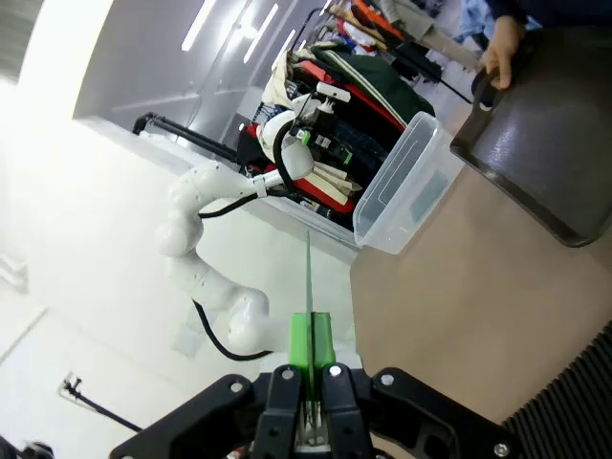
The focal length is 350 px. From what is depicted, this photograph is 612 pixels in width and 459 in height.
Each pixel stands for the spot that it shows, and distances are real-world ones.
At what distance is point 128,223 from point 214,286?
1477mm

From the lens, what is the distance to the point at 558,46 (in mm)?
398

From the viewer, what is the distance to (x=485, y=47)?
5.197 ft

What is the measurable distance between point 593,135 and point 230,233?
191.4 cm

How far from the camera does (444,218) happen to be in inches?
26.23

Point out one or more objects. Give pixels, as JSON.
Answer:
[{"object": "PCB", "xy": [308, 277]}]

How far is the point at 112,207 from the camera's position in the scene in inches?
80.32

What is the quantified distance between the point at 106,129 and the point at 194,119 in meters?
2.511

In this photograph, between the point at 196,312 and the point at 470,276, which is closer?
the point at 470,276

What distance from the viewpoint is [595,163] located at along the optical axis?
290 mm

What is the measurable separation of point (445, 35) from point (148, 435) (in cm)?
332.6

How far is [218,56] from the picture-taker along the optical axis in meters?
3.896

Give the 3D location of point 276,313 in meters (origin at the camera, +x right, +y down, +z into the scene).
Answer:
(-0.199, 0.509, 2.247)

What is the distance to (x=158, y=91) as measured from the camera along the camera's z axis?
289.4 cm

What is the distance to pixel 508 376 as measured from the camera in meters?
0.335

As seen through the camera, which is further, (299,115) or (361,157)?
(361,157)

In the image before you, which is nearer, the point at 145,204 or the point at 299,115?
the point at 299,115

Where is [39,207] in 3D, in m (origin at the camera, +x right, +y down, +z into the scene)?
(-2.040, -0.218, 2.066)
